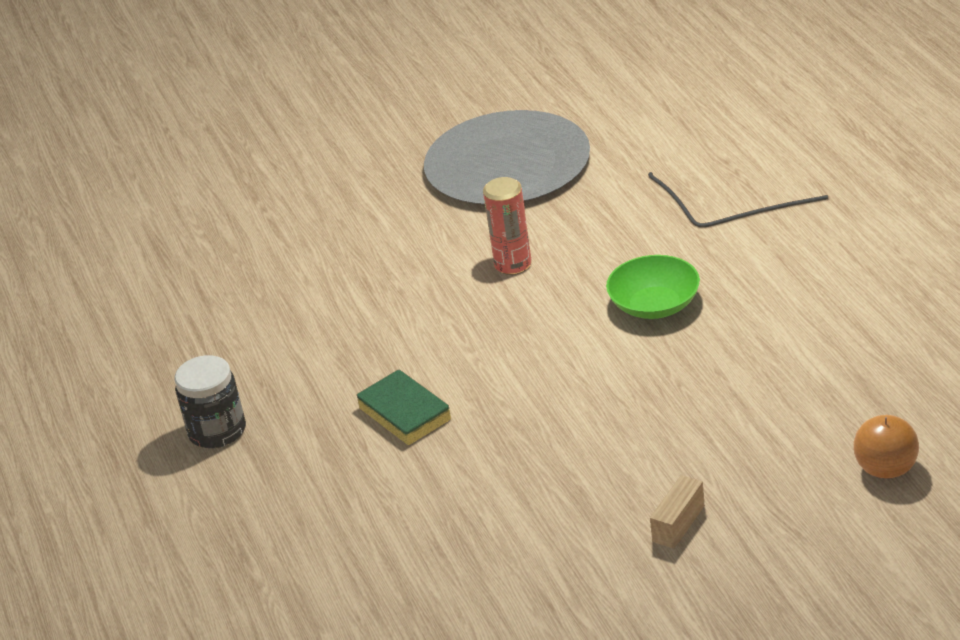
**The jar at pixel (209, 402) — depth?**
2.64 meters

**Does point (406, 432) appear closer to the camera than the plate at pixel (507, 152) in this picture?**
yes

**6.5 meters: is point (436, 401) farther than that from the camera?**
no

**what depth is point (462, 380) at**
2.74 meters

